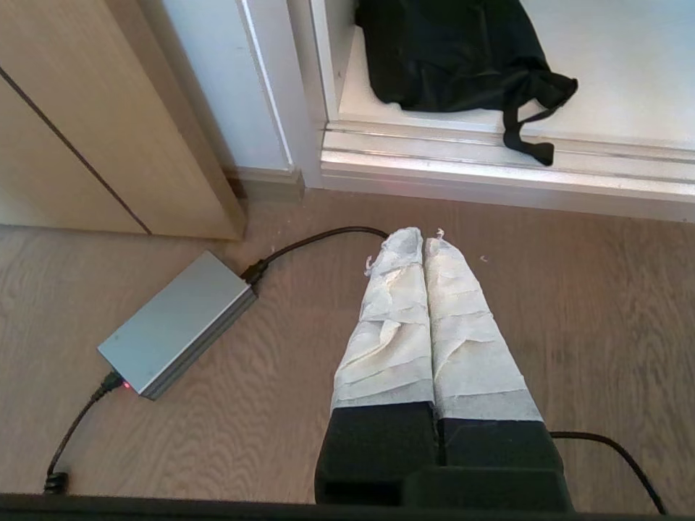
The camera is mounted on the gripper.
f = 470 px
I'm checking: the spot at (238, 456) further than 18 inches from the camera?
[A] No
[B] Yes
Answer: B
depth from camera for the black bag at (453, 51)
[A] 32 inches
[B] 16 inches
Answer: A
If I'm looking through this camera, how far away is the spot at (502, 126)?
[A] 32 inches
[B] 15 inches
[C] 3 inches
[D] 7 inches
Answer: A
How far does the camera sit from the spot at (179, 21)?
[A] 34 inches
[B] 52 inches
[C] 22 inches
Answer: C
